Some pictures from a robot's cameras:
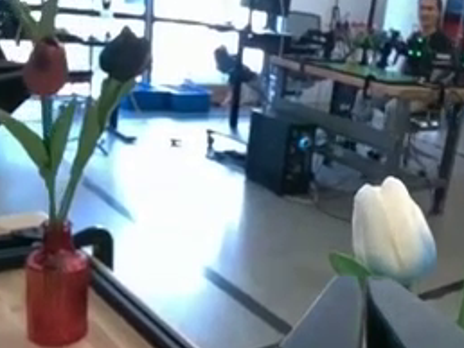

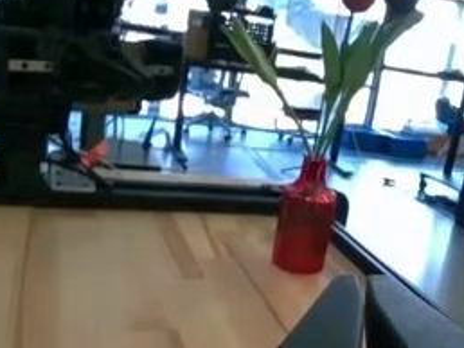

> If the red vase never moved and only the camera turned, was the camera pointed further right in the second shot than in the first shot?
No.
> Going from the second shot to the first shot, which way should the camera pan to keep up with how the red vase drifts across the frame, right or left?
Left.
